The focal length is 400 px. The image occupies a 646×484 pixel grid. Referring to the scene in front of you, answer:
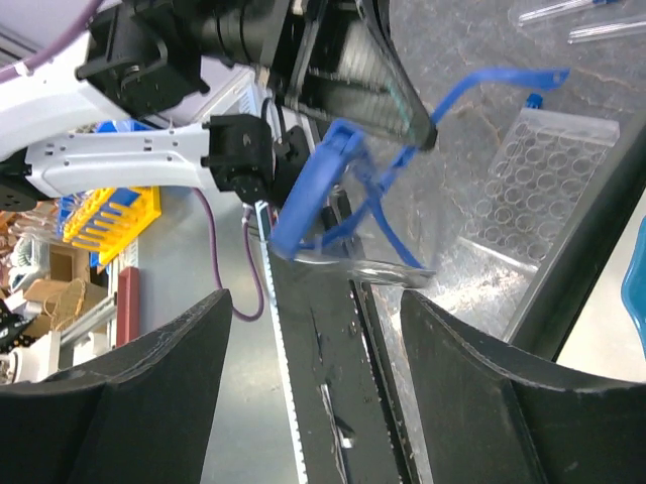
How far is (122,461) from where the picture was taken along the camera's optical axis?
66mm

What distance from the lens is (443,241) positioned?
0.402m

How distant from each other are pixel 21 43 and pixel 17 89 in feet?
1.214

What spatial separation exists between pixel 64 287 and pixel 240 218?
224.1 cm

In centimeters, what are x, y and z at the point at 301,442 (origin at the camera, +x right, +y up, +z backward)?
(-2.3, -22.7, -44.6)

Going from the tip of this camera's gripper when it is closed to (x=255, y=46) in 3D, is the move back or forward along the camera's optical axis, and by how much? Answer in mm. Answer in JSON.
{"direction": "forward", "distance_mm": 104}

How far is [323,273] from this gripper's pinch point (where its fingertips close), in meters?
0.338

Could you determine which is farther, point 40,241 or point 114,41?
point 40,241

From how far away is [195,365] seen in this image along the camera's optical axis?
0.103 meters

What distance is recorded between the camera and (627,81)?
0.332 metres

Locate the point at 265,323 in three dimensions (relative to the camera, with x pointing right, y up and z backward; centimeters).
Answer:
(-7.4, -10.7, -52.9)

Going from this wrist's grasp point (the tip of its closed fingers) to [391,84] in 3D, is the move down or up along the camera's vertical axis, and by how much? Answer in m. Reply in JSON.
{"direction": "up", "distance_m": 0.110}

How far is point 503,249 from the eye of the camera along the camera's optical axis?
33.1 cm

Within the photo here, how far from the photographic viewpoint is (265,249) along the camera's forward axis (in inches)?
22.24

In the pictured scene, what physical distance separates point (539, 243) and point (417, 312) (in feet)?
0.799

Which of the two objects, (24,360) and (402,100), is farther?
(24,360)

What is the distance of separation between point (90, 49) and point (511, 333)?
0.379m

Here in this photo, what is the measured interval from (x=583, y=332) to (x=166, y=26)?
0.365 m

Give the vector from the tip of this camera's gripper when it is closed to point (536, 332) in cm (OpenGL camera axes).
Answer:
(16.3, -4.6, -14.5)

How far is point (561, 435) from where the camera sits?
0.179 feet

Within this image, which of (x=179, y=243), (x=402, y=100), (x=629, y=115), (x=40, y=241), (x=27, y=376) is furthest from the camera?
(x=40, y=241)

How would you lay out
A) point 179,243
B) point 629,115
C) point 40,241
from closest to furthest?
point 629,115 < point 179,243 < point 40,241

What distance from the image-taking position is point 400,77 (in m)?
0.217

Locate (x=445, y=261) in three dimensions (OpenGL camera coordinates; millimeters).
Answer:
(125, -19, -395)

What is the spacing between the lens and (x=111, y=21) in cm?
29.1

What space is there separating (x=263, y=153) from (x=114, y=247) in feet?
1.843

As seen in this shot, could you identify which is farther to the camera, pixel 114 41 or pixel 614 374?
pixel 114 41
